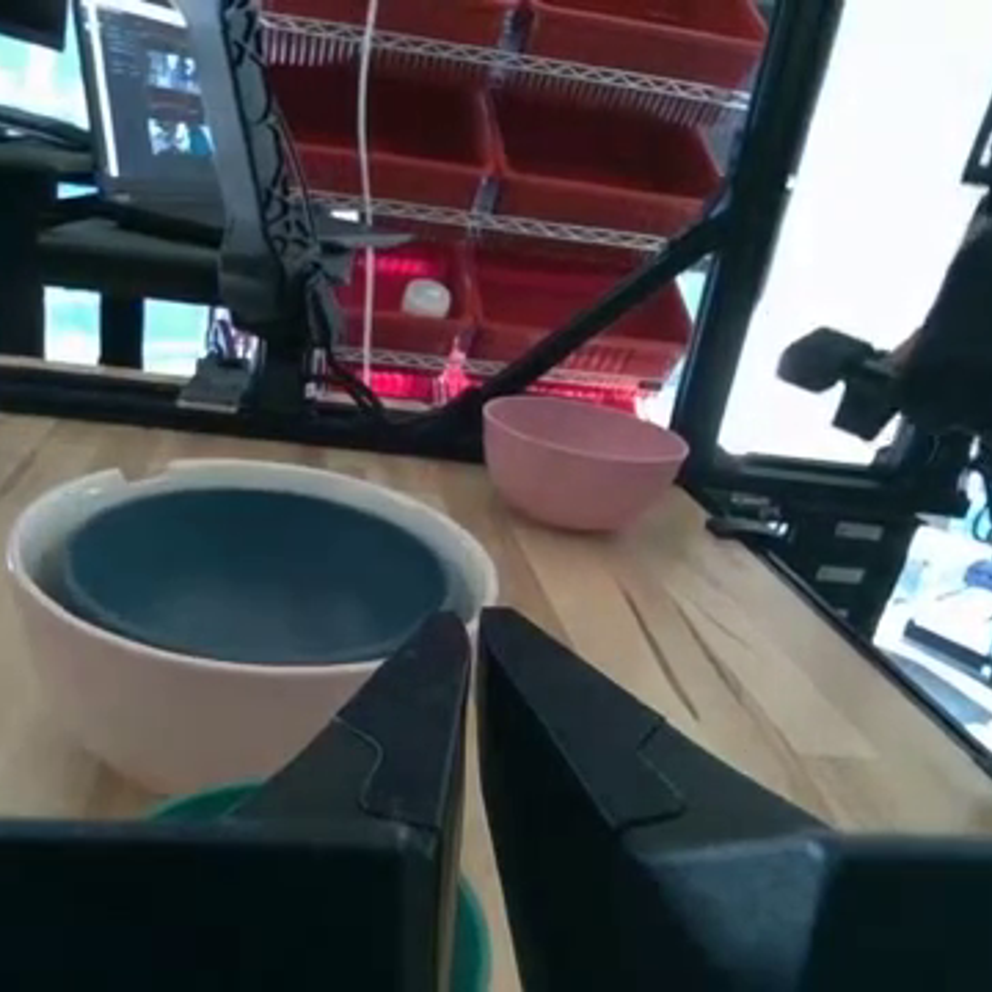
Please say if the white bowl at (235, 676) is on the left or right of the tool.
left
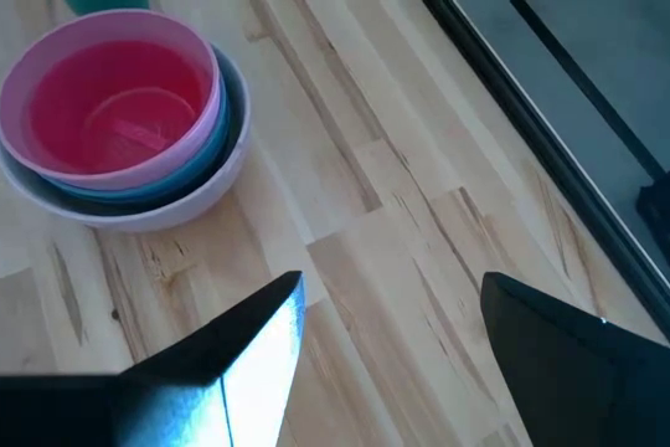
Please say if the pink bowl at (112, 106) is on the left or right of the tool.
left
